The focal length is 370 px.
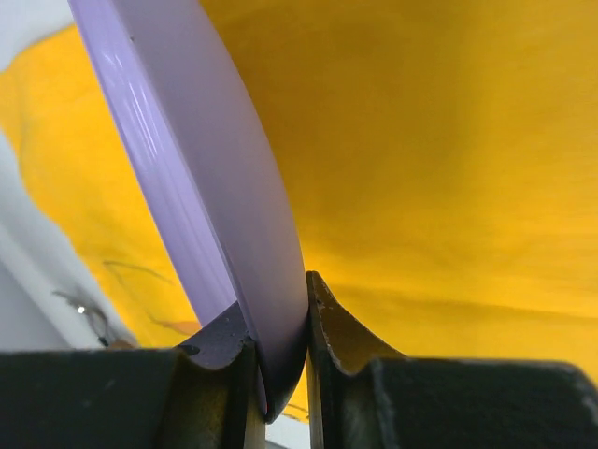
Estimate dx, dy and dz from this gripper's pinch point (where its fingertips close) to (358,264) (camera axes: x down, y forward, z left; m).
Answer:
(0.001, 0.067, -0.039)

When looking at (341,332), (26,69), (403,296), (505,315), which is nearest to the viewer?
(341,332)

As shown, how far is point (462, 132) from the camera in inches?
5.88

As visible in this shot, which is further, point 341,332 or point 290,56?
point 290,56

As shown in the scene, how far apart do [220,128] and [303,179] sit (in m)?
0.127

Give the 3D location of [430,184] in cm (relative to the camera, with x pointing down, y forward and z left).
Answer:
(-2.0, 16.8, -6.0)

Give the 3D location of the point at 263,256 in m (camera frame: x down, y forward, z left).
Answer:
(0.007, 0.083, 0.008)

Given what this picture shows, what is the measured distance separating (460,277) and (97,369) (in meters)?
0.184

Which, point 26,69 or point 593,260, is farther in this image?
point 26,69

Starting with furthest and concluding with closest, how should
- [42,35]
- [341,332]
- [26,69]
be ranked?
1. [26,69]
2. [42,35]
3. [341,332]

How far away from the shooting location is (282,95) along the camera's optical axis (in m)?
0.181

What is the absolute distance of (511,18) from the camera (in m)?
0.122

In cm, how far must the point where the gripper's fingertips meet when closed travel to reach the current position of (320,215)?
6.9

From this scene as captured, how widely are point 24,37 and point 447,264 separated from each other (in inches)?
12.71

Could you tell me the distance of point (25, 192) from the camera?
41.3 cm

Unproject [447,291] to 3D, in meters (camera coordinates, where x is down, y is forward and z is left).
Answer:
(0.034, 0.195, -0.079)

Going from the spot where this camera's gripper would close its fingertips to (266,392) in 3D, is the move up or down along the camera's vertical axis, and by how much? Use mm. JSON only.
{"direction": "down", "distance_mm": 20}

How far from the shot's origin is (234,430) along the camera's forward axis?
6.1 cm

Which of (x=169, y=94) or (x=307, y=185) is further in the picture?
(x=307, y=185)

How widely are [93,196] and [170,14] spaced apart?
30.5 cm

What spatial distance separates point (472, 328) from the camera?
0.658 feet

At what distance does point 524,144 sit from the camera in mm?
140

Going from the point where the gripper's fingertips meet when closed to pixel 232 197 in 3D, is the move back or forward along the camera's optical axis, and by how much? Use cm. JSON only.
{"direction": "back", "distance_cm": 7.3}

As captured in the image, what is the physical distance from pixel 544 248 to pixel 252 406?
0.149 m

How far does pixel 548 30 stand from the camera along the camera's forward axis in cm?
11.9

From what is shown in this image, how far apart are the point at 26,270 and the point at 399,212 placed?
2.106 feet

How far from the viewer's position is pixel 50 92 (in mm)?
278
